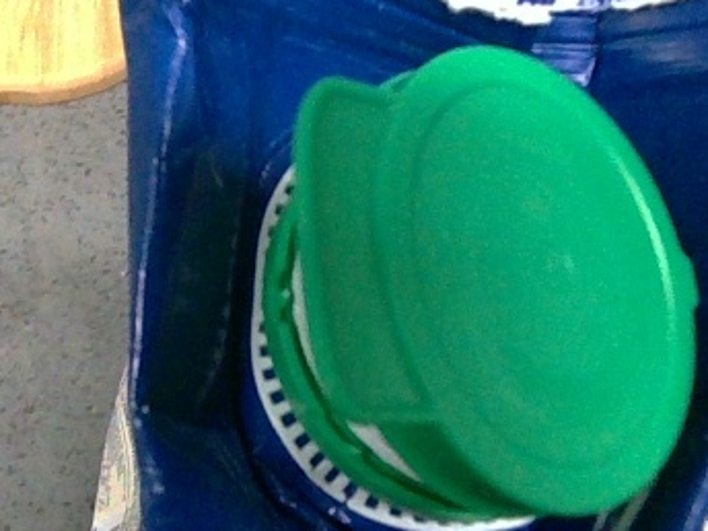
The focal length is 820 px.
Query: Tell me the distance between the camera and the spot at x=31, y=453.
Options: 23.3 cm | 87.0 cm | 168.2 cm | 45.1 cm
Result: 23.3 cm
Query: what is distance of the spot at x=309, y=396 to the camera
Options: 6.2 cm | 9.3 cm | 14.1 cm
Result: 6.2 cm
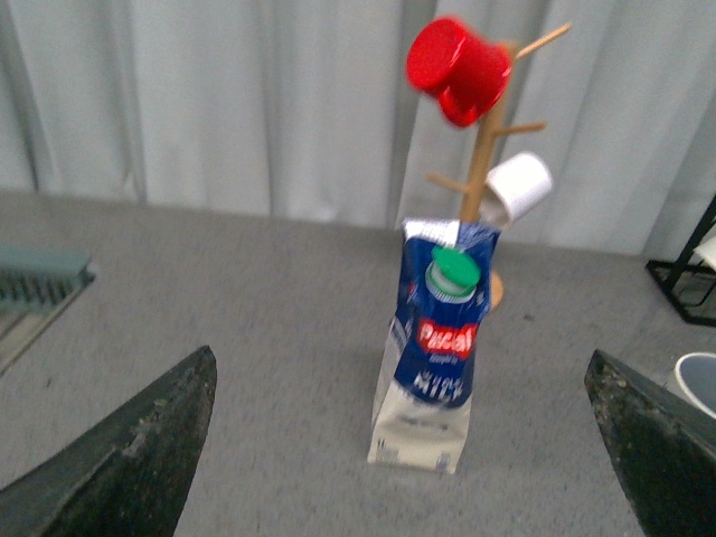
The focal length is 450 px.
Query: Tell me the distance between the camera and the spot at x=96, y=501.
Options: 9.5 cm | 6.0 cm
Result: 6.0 cm
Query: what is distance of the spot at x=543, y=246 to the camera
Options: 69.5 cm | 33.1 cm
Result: 69.5 cm
